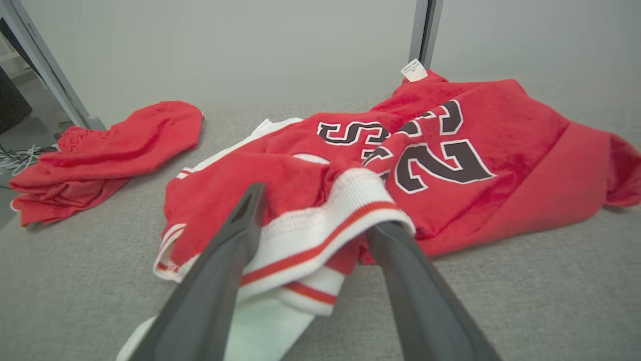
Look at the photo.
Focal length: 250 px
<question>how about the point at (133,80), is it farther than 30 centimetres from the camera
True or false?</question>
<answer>true</answer>
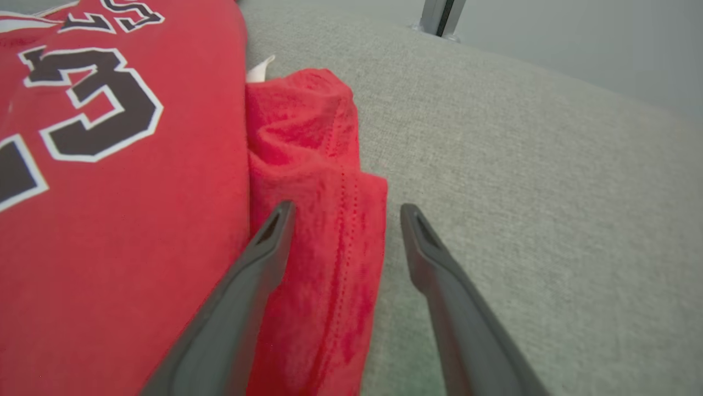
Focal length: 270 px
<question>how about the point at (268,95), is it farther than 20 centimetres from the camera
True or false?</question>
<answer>false</answer>
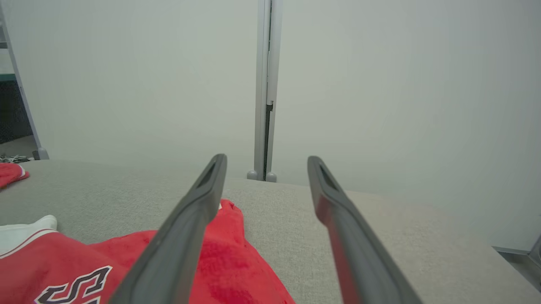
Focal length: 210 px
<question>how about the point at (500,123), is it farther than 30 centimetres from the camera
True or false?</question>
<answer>true</answer>
